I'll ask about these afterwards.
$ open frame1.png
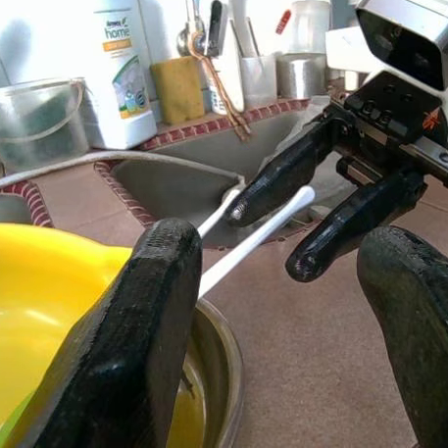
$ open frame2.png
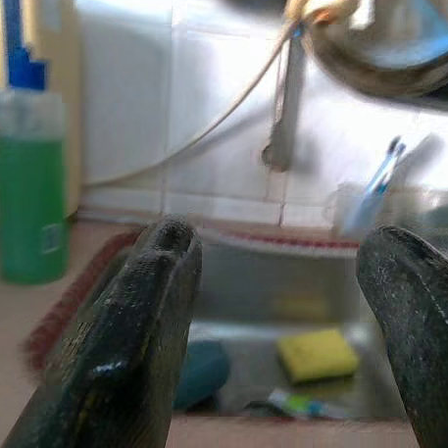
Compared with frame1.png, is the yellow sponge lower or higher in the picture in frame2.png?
lower
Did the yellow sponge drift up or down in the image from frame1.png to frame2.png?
down
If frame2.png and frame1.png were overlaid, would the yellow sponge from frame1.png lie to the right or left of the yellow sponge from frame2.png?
left
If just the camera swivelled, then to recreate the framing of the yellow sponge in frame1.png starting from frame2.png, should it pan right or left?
right
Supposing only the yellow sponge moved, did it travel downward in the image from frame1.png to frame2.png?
yes
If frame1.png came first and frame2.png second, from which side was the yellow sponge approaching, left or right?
left
